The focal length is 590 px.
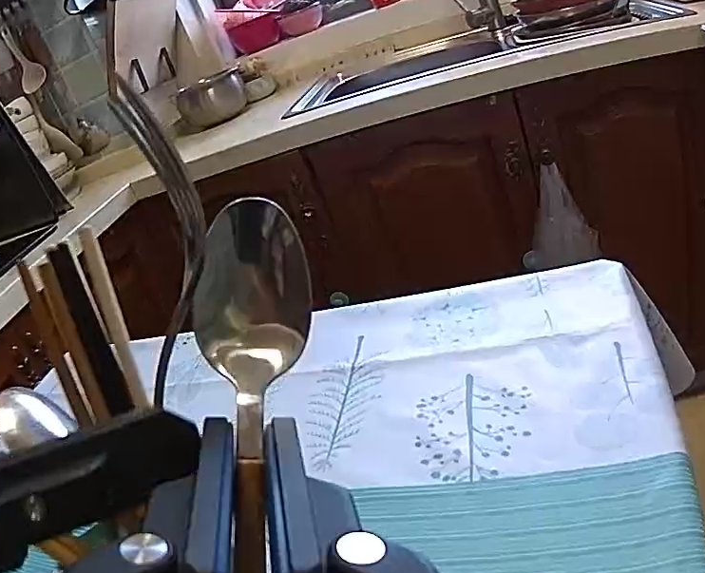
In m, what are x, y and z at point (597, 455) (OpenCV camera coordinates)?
(0.149, 0.098, 0.314)

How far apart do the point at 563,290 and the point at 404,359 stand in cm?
14.6

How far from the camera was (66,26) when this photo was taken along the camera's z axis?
1.00 m

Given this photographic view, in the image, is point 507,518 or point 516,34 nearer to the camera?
point 507,518

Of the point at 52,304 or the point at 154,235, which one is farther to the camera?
the point at 154,235

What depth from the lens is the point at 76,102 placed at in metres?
1.08

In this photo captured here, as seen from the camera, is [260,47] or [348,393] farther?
[260,47]

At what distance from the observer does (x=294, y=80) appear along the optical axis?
1360 millimetres

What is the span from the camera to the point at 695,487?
26.9 cm

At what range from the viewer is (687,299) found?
3.080ft

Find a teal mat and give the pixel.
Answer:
(510,539)

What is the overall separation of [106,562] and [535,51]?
0.93 metres

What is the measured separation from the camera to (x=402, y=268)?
3.302ft

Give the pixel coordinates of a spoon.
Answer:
(253, 293)

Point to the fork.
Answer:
[189,216]

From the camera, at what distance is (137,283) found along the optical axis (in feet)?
3.21

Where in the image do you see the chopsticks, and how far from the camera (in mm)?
(77,332), 178 mm

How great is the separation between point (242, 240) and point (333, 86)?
1051 mm

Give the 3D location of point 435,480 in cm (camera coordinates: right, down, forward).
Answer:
(5.4, 11.8, 34.3)

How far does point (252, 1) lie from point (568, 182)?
3.315 ft

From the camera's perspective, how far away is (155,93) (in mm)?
1160
